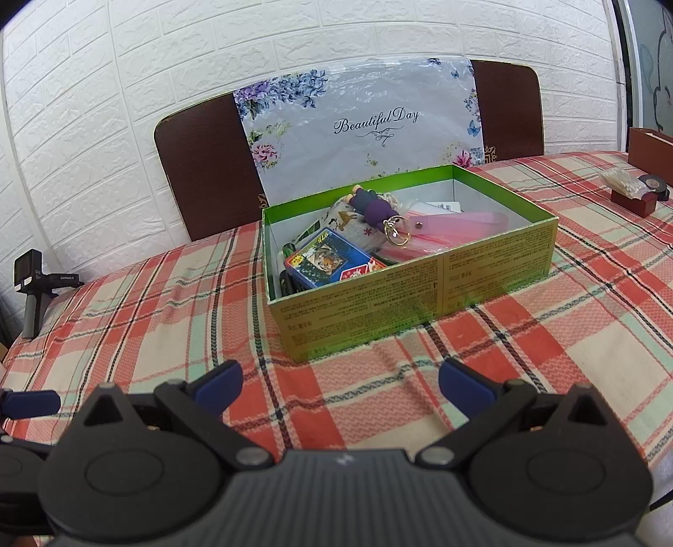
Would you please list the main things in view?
Open box with small items, plaid cloth, brown chair backs, floral plastic sheet, black device, gripper
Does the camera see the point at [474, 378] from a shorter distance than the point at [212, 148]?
yep
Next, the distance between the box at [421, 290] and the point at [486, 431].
7.5 inches
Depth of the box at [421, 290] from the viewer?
9.8 inches
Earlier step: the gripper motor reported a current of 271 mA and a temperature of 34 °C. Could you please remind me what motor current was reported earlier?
271 mA
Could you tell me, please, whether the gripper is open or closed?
The gripper is open.
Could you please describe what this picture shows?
An open cardboard box holding assorted small items sits on a plaid-covered surface in front of a white brick-patterned wall, with dark gripper parts in the foreground.
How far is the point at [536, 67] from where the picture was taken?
20.7 inches
